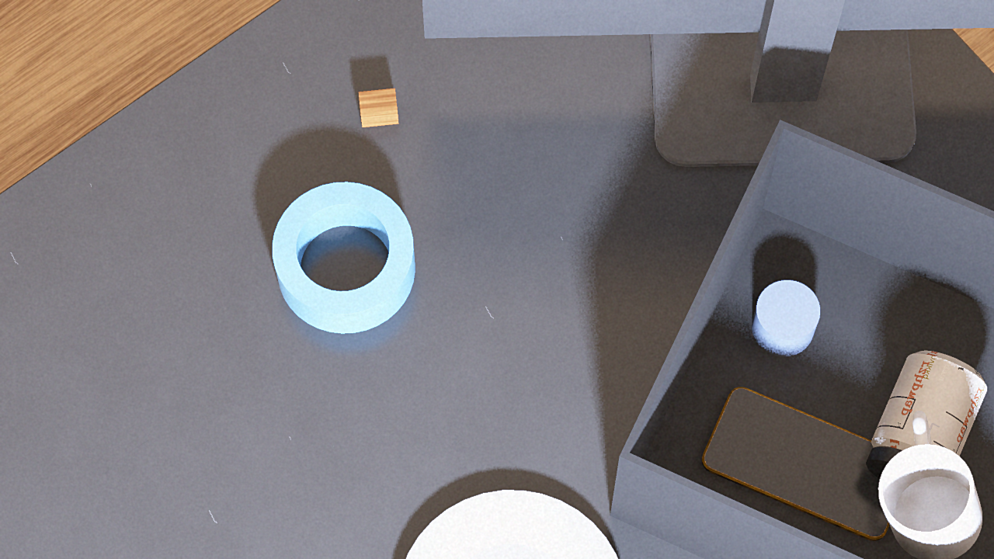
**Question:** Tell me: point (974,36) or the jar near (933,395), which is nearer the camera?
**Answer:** The jar near (933,395).

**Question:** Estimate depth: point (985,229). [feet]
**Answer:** Approx. 7 ft.

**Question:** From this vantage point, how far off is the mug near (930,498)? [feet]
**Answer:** Approx. 7 ft.

